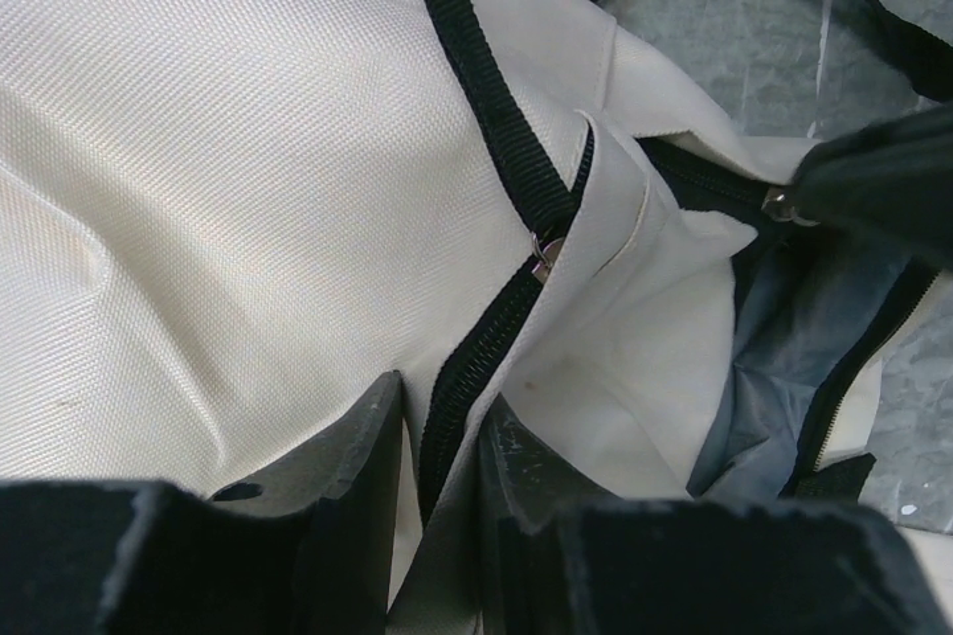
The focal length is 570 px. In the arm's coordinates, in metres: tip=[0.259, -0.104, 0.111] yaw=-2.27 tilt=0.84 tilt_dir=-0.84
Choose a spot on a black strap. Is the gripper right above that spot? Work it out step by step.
Black strap: at (947, 76)
Spot straight below the gripper: (441, 388)
Gap right in the image: about 0.247 m
Gap up in the image: about 0.128 m
Image right, in the arm's axes = (cos(yaw), sin(yaw)) = (cos(-2.27), sin(-2.27)) = (-0.644, -0.765)
Image up, in the arm's axes = (-sin(yaw), cos(yaw)) = (0.765, -0.644)
Move = gap right * image right + gap up * image up = 0.247 * (-0.644, -0.765) + 0.128 * (0.765, -0.644) = (-0.061, -0.271) m
Goal = tip + move = (0.259, -0.104) + (-0.061, -0.271) = (0.198, -0.375) m
Distance to move = sqrt((-0.061)^2 + (-0.271)^2) = 0.278 m
Lined up (within 0.02 m)? 0.278 >= 0.02, so no
